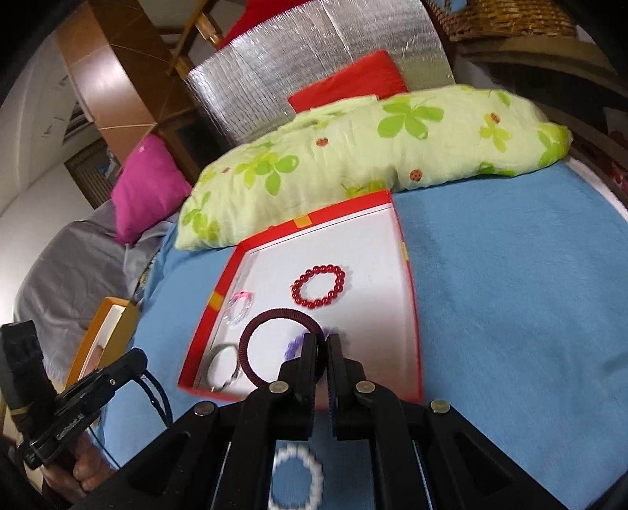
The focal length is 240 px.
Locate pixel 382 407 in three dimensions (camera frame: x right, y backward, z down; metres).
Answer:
(0.020, -0.065, 0.040)

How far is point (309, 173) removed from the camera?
0.34 meters

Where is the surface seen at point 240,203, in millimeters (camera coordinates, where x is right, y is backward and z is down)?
(-139, -402, -132)

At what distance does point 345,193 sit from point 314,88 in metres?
0.64

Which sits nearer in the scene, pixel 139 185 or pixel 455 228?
pixel 455 228

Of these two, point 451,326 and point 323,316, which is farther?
point 323,316

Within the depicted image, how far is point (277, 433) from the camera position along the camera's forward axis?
2.62 inches

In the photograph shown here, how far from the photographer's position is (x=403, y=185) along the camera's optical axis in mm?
317

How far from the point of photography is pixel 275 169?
35.8cm

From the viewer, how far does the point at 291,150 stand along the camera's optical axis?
347 mm

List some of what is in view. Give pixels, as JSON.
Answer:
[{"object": "purple bracelet", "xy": [294, 347]}, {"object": "orange box", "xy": [105, 333]}, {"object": "white bead bracelet", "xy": [297, 478]}, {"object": "red bead bracelet", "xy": [319, 286]}, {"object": "clear pink bracelet", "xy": [238, 308]}, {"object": "grey bangle", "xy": [223, 367]}]

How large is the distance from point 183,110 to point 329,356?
3.818 feet

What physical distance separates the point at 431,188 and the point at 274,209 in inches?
9.96

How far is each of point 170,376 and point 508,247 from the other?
47.8 cm

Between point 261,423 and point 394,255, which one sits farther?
point 394,255

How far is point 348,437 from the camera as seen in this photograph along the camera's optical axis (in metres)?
0.07

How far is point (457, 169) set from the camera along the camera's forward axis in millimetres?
271

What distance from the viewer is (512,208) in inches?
8.74
